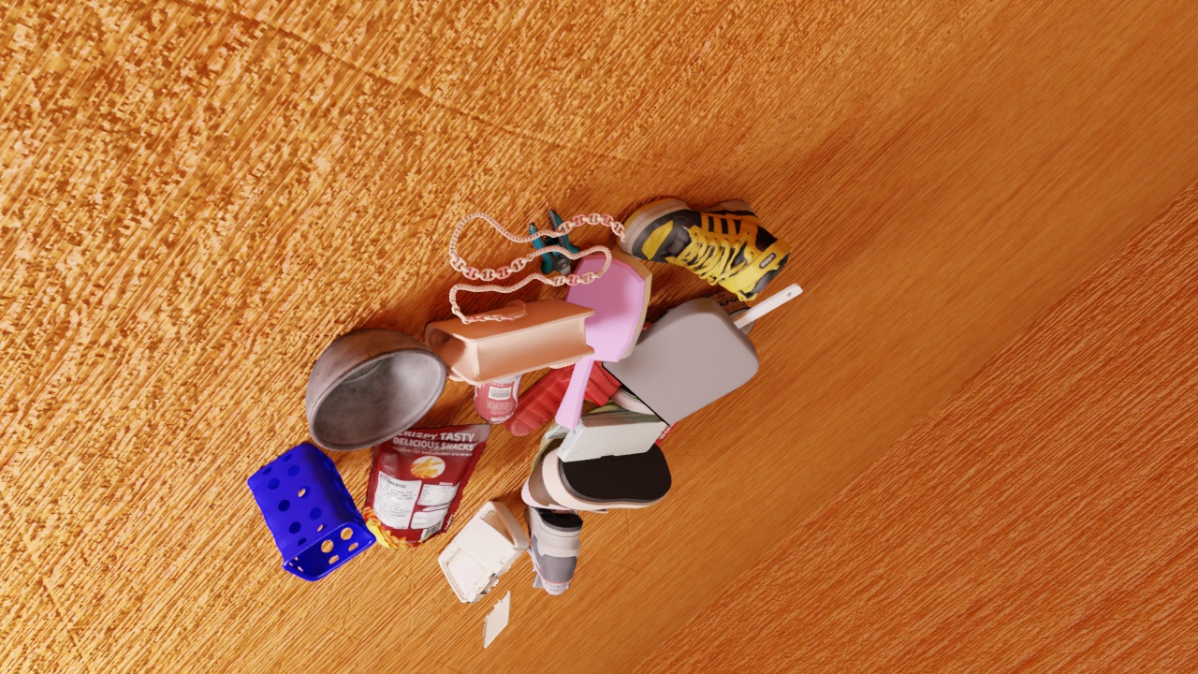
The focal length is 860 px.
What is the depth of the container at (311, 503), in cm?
93.4
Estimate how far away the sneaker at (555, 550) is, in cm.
132.5
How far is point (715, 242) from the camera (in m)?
0.978
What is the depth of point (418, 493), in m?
1.042
